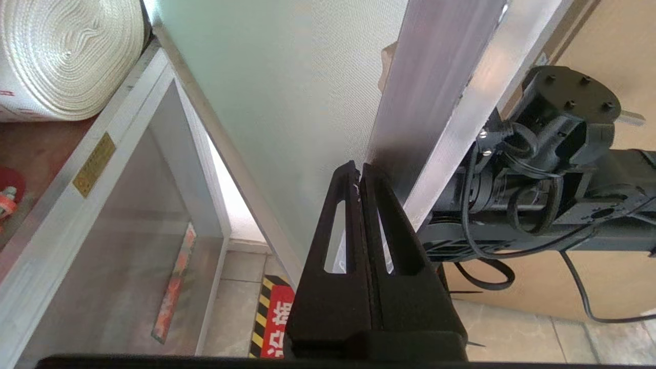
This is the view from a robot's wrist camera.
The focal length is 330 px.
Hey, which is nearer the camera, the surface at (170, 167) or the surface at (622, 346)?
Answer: the surface at (170, 167)
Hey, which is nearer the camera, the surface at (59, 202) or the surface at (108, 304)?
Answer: the surface at (59, 202)
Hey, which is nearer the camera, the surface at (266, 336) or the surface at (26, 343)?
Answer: the surface at (26, 343)
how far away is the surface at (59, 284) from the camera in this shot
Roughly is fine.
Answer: 384 mm
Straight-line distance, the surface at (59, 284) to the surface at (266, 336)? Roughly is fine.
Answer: 958 mm
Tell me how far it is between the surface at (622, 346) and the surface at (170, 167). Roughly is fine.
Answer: 1906 mm
